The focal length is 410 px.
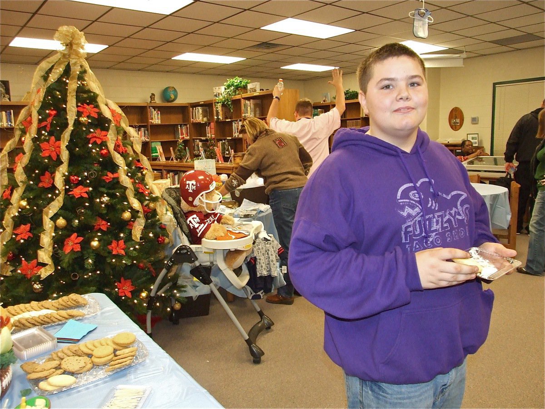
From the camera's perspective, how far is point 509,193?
5297mm

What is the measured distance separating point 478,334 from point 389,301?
36cm

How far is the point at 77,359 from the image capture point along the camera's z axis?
3.56ft

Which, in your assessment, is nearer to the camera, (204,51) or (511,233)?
(511,233)

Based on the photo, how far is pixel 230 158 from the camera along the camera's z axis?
6898 millimetres

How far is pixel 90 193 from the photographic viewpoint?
8.32ft

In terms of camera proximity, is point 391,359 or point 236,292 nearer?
point 391,359

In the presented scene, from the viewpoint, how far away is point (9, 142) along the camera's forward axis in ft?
8.08

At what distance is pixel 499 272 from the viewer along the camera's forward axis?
990 mm

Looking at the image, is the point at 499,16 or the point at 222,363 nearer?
the point at 222,363

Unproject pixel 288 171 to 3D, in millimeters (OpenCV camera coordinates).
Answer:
(136, -278, 3455)

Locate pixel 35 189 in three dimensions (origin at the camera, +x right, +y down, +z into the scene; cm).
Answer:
(-140, -9, 241)

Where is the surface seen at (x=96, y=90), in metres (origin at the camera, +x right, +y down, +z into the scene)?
(-1.12, -0.72, 2.60)

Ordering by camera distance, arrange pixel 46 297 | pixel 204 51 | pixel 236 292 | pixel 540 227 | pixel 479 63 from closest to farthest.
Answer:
pixel 46 297 → pixel 236 292 → pixel 540 227 → pixel 204 51 → pixel 479 63

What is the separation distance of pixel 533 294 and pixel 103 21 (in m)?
5.53

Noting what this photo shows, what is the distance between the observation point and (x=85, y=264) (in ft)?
8.14

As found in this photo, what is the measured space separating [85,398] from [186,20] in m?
5.11

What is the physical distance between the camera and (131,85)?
8633mm

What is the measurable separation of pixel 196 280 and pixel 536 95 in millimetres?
8210

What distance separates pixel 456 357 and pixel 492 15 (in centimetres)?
593

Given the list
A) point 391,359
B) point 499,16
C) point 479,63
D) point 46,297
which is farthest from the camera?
point 479,63

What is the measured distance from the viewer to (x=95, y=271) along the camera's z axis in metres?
2.57

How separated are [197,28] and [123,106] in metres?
2.18
